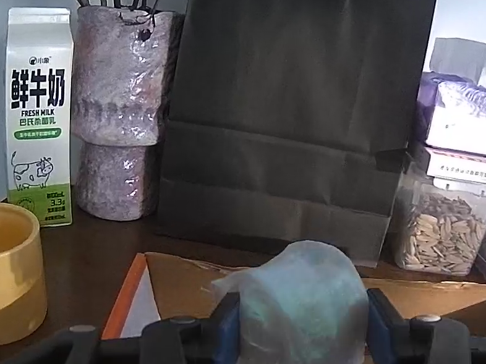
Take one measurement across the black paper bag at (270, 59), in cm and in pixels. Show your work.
Physical size ≈ 24.8 cm
Edge pixels: (180, 43), (417, 87)
Size in the image = √((417 − 180)² + (87 − 43)²) = 241 px
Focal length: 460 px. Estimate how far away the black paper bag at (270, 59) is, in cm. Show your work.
Depth = focal length × physical size / size in the image = 460 × 24.8 / 241 = 47.3 cm
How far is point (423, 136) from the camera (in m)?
0.46
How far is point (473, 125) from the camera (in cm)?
45.6
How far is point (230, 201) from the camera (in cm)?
49.9
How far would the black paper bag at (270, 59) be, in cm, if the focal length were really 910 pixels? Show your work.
Depth = focal length × physical size / size in the image = 910 × 24.8 / 241 = 93.6 cm
